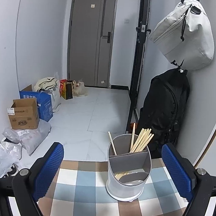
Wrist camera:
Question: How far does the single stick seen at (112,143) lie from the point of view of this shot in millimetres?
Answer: 317

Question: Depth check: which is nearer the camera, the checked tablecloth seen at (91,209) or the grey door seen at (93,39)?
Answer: checked tablecloth

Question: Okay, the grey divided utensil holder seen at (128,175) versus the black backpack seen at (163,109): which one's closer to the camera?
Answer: grey divided utensil holder

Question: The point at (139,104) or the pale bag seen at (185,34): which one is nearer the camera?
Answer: pale bag seen at (185,34)

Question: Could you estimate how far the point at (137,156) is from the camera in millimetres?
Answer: 319

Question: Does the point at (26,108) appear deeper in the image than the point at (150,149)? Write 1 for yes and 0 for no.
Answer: 1

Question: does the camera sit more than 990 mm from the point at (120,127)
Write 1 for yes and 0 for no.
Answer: 1

